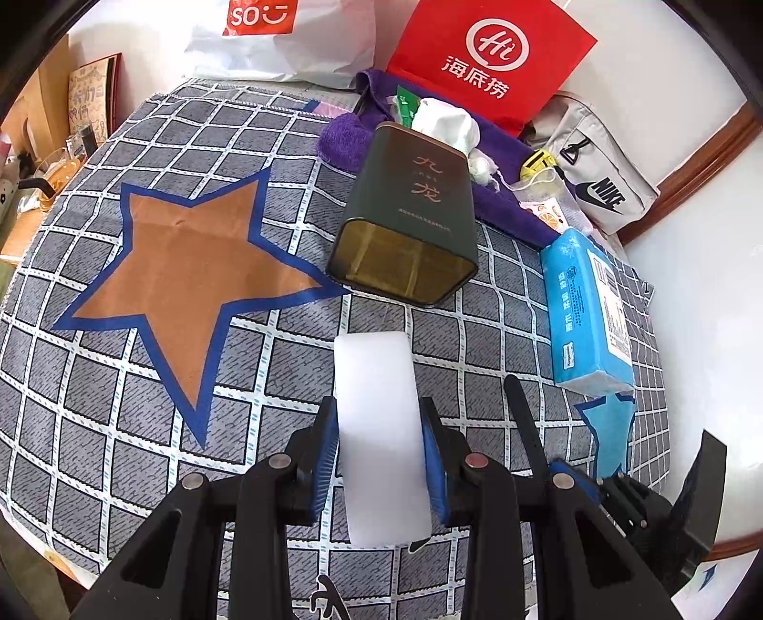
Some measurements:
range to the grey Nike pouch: 14.1 inches
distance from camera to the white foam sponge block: 3.9 inches
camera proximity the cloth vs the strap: the cloth
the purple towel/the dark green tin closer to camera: the dark green tin
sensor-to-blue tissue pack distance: 8.1 inches
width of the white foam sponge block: 1.1 inches
